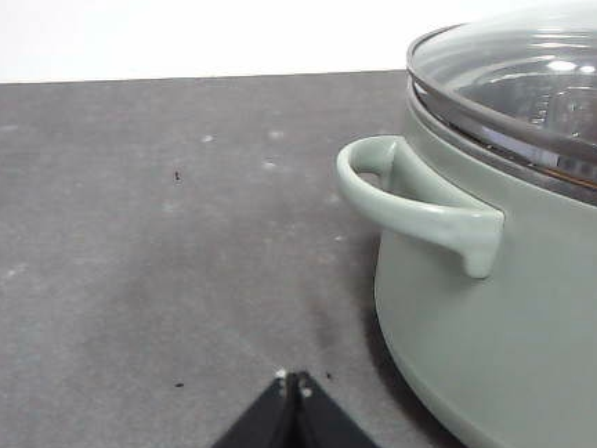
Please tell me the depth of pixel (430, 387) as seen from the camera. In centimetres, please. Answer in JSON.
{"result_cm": 25.2}
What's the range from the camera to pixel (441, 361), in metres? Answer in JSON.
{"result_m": 0.242}
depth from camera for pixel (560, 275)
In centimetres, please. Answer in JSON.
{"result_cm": 18.9}
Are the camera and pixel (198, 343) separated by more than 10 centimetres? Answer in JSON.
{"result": true}
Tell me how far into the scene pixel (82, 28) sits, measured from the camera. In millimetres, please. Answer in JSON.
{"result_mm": 700}
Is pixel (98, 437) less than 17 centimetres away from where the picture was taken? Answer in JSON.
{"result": false}
